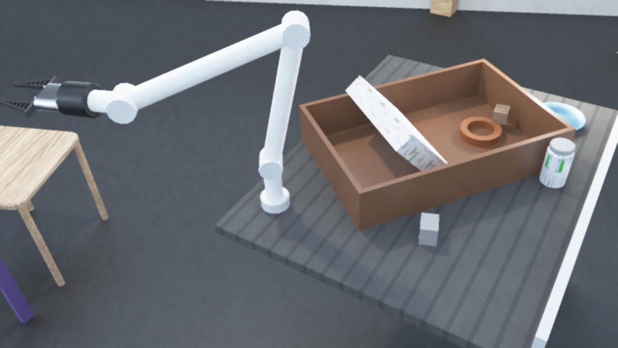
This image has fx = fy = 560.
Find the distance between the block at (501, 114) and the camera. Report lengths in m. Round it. Approx. 1.6 metres.
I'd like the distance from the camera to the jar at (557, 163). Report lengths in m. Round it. Approx. 1.4 metres.
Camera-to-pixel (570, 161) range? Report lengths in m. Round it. Approx. 1.4 metres.
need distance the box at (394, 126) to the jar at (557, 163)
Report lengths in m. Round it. Approx. 0.4 metres.
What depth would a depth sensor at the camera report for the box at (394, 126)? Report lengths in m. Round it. Approx. 1.4 metres.
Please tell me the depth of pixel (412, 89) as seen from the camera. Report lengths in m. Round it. Approx. 1.7 metres.
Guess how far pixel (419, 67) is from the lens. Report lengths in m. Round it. Approx. 1.9 metres.
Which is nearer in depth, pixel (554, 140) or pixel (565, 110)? Pixel (554, 140).
